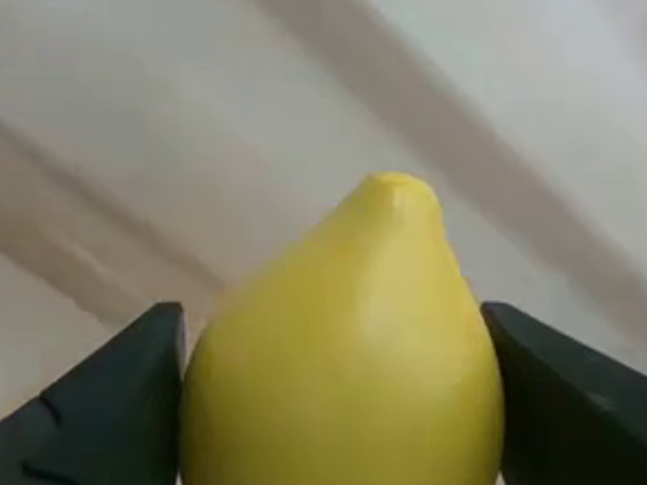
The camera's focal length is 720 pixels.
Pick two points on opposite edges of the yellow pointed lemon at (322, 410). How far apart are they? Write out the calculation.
True span ≈ 4.2 cm
Endpoints: (184, 463), (491, 347)
Apparent span = sqrt((491 - 184)^2 + (463 - 347)^2) = 328 px
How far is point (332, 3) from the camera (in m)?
0.171
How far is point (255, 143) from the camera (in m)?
0.170
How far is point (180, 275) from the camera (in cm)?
17.0
